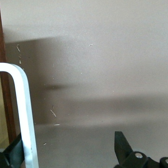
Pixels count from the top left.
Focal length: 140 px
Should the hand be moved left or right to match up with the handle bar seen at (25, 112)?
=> left
